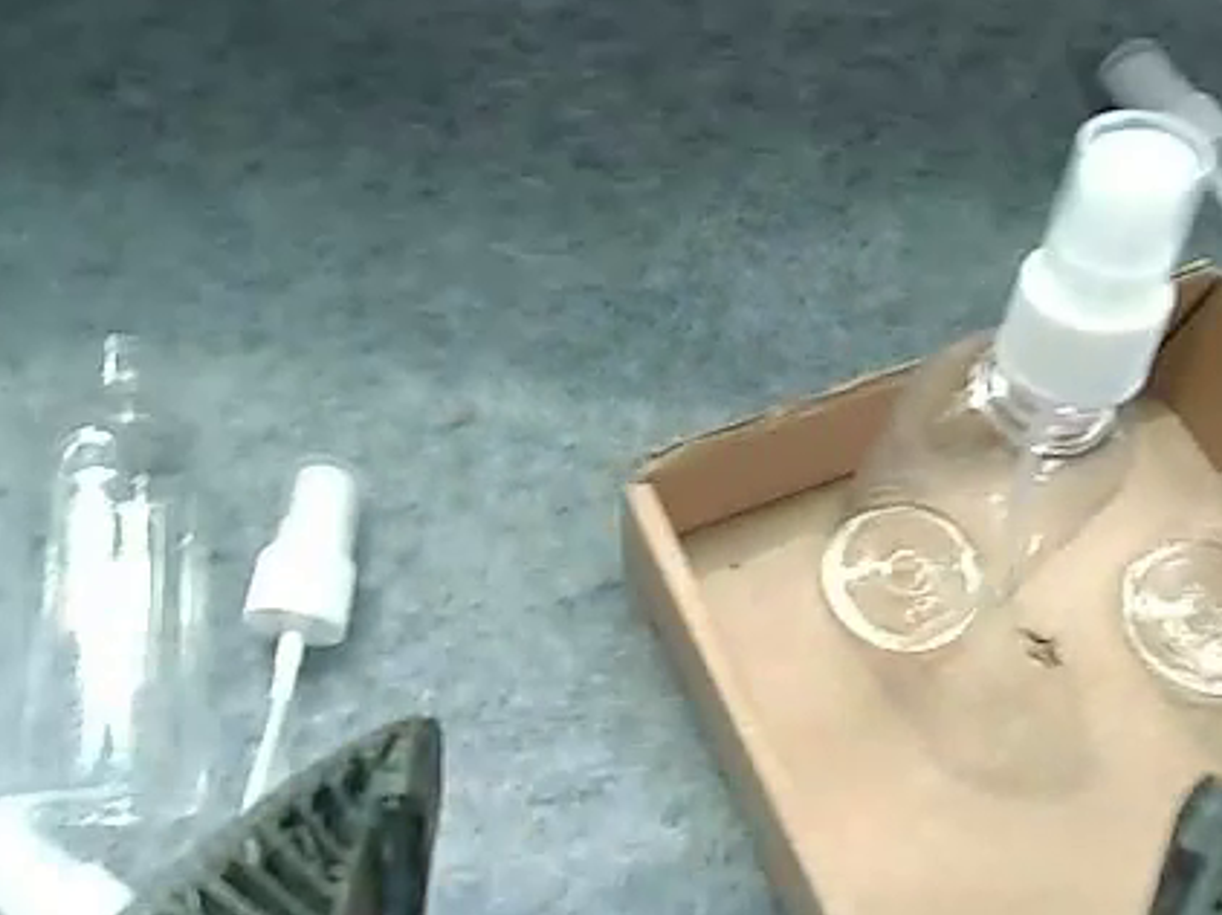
Find the true width of the bottle seen at (994, 458). Measure in millimeters. -> 35 millimeters
whats closer to the camera the bottle seen at (994, 458) or the cardboard box seen at (968, 893) -> the bottle
